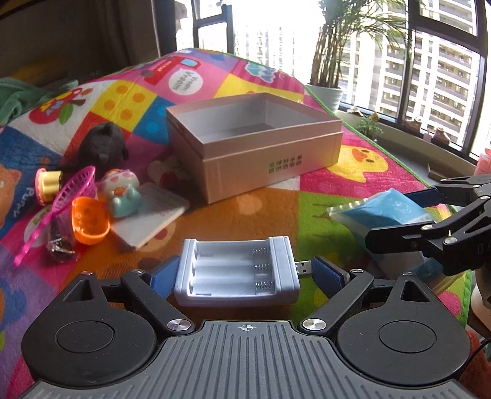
- The grey battery charger doesn't move. Which way, right or left, does the small figure toy need to travel in the image to reach it?
= right
- Up or down in the image: which way must the pack move to reach the grey battery charger?
= down
- The grey battery charger is the destination. Which way should the white notepad be pushed: left or right?
= right
- When the pack is moved to the small figure toy, does it go right or left in the photo?
= left
- Horizontal direction for moving the black plush to the open cardboard box at x=270, y=165? (left/right)
= right
- To reach the black plush in this image, which way should the pack go vertically?
= up
